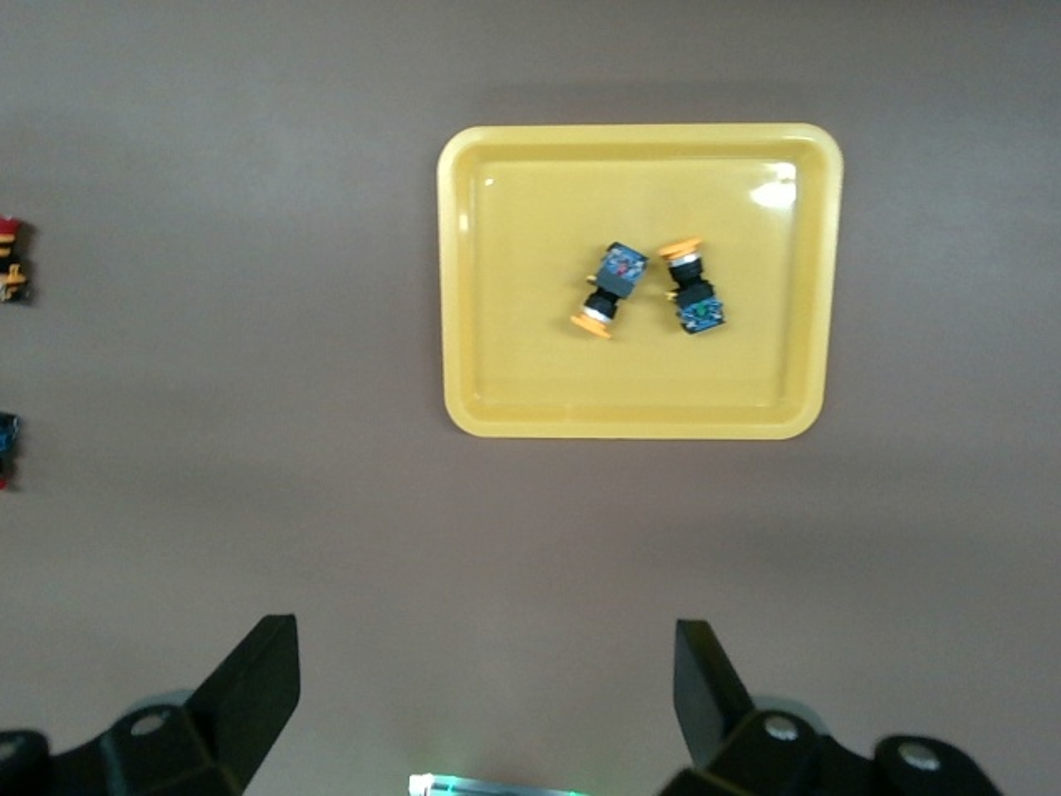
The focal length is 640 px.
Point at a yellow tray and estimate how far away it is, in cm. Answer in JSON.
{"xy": [481, 407], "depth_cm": 59.7}
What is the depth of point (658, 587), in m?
0.630
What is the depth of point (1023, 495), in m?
0.592
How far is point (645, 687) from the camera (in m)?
0.652
